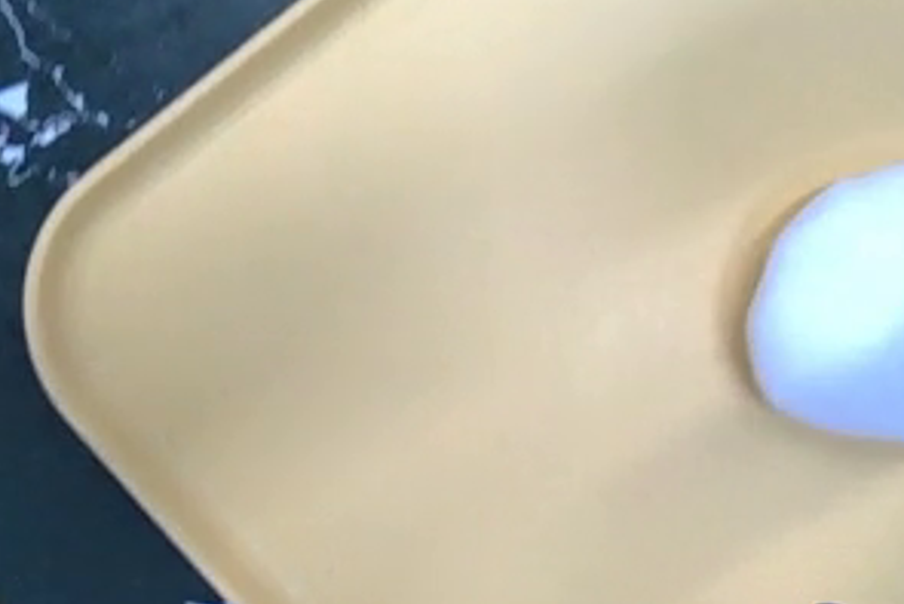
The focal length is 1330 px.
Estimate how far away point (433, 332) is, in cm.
27.8
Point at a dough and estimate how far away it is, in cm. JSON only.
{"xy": [890, 302], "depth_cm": 25.8}
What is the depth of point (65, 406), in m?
0.272
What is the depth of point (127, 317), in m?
0.274
